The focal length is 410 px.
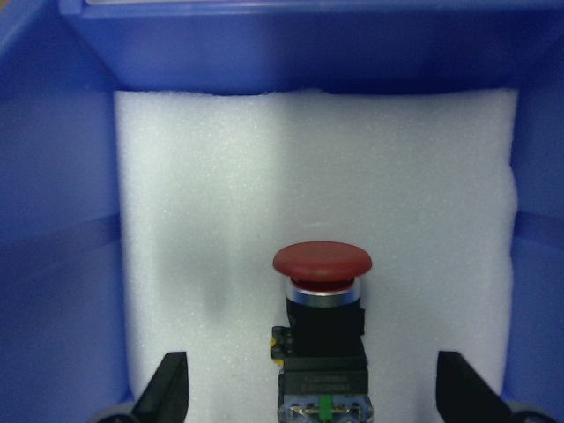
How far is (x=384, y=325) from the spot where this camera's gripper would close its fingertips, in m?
0.04

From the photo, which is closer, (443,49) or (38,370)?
(38,370)

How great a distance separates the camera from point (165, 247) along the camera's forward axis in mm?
181

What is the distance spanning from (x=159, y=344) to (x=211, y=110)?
0.352 feet

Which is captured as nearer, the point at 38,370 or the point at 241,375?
the point at 38,370

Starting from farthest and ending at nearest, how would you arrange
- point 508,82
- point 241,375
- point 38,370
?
point 241,375 → point 508,82 → point 38,370

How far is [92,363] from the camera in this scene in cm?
15.9

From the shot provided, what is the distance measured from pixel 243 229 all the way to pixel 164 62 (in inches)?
2.96

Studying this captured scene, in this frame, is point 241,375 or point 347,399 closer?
point 347,399

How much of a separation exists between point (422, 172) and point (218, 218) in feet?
0.30

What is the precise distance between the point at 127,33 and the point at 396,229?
0.13 metres

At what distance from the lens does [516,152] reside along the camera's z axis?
0.565 feet

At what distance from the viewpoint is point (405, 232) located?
0.588 feet

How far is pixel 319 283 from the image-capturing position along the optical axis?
15.1cm

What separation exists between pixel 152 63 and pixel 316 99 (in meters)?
0.07

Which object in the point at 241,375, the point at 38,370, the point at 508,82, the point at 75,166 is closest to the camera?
the point at 38,370

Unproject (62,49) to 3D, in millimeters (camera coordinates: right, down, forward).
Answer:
(-75, -55, 137)

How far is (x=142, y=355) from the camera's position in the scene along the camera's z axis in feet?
0.61

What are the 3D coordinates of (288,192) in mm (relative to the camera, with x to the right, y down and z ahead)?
(2, -9, 178)

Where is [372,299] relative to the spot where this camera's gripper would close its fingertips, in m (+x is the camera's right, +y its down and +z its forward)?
(0.027, -0.019, 0.023)

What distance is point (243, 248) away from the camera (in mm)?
181

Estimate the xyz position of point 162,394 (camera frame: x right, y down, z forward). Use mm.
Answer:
(-35, 52, 117)

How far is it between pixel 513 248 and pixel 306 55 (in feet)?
0.40

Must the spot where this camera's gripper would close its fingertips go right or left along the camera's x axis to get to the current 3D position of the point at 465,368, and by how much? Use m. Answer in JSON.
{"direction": "right", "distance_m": 0.045}

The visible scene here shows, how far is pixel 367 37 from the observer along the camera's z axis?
0.15 meters

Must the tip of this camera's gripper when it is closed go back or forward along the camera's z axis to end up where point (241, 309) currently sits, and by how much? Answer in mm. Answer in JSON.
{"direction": "forward", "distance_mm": 24}

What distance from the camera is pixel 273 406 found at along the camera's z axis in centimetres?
18.9
